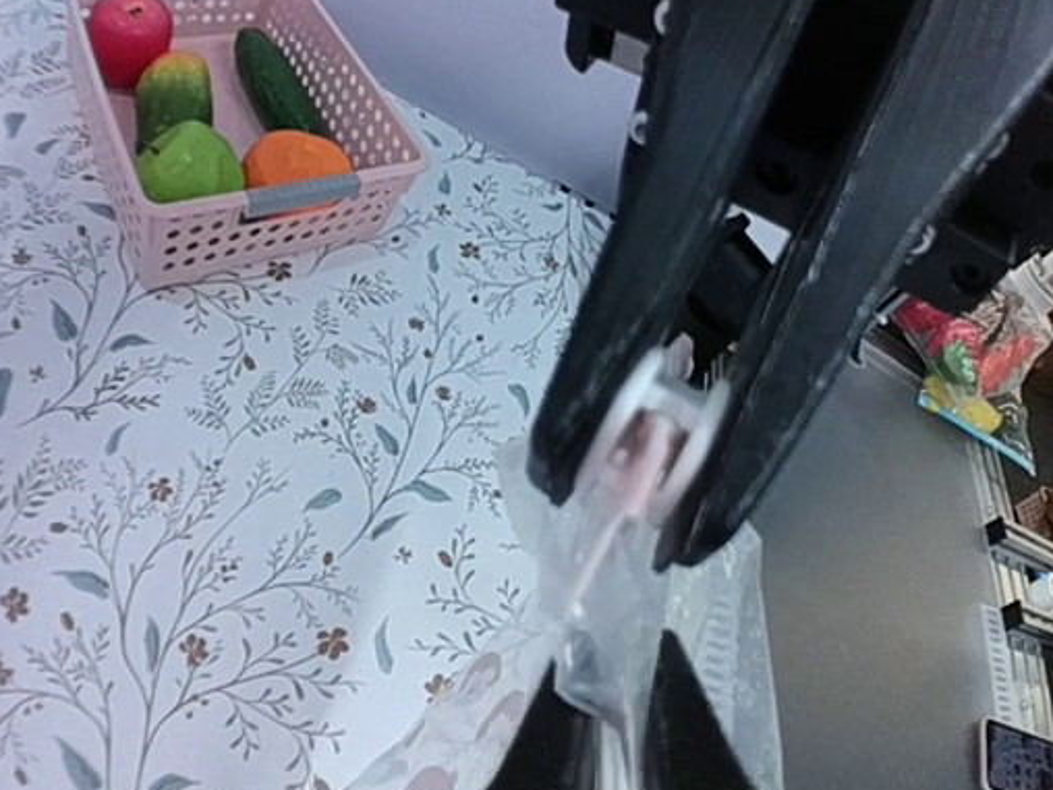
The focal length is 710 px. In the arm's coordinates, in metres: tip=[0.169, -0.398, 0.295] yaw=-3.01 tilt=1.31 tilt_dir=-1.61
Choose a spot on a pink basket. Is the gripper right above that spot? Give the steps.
Pink basket: pixel (189, 239)
Spot straight below the gripper: (299, 776)
Offset right in the picture ≈ -0.149 m
Offset up in the picture ≈ 0.258 m
Picture right, in the arm's axes = (cos(yaw), sin(yaw)) = (cos(-3.01), sin(-3.01)) = (-0.991, -0.131)
Picture up, in the arm's axes = (-sin(yaw), cos(yaw)) = (0.131, -0.991)
Move = offset right * picture right + offset up * picture up = -0.149 * (-0.991, -0.131) + 0.258 * (0.131, -0.991) = (0.181, -0.236) m
Target = tip + move = (0.169, -0.398) + (0.181, -0.236) = (0.350, -0.634) m
Length of the move = sqrt(0.181^2 + (-0.236)^2) = 0.297 m
Lined up (within 0.02 m)? 0.297 >= 0.02, so no
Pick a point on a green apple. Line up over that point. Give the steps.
Green apple: pixel (189, 162)
Spot straight below the gripper: (299, 776)
Offset right in the picture ≈ -0.168 m
Offset up in the picture ≈ 0.287 m
Picture right, in the arm's axes = (cos(yaw), sin(yaw)) = (cos(-3.01), sin(-3.01)) = (-0.991, -0.131)
Picture up, in the arm's axes = (-sin(yaw), cos(yaw)) = (0.131, -0.991)
Move = offset right * picture right + offset up * picture up = -0.168 * (-0.991, -0.131) + 0.287 * (0.131, -0.991) = (0.204, -0.262) m
Target = tip + move = (0.169, -0.398) + (0.204, -0.262) = (0.373, -0.660) m
Length of the move = sqrt(0.204^2 + (-0.262)^2) = 0.332 m
Lined up before the move (within 0.02 m)? 0.332 >= 0.02, so no
